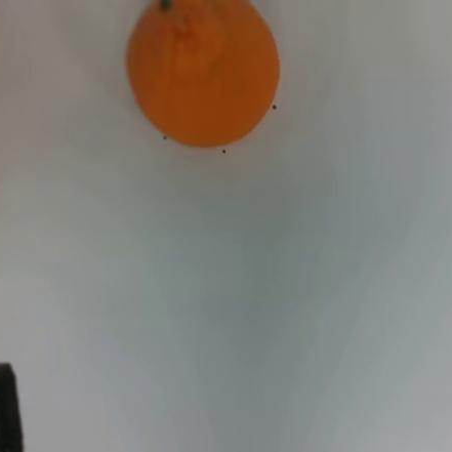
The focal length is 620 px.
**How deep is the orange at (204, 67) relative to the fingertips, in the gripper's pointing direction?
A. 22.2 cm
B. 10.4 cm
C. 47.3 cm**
A. 22.2 cm

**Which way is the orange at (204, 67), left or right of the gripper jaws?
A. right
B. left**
B. left

